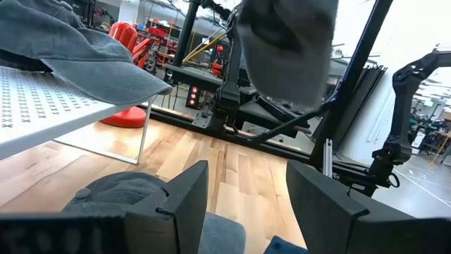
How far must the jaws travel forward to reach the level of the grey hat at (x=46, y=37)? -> Around 21.3 centimeters to go.
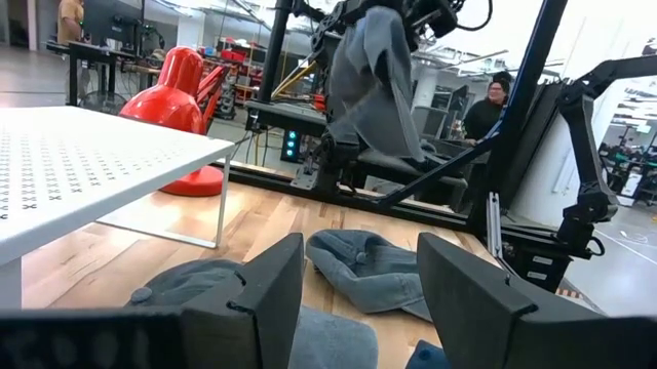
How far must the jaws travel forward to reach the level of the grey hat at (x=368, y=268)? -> Around 32.0 centimeters to go.
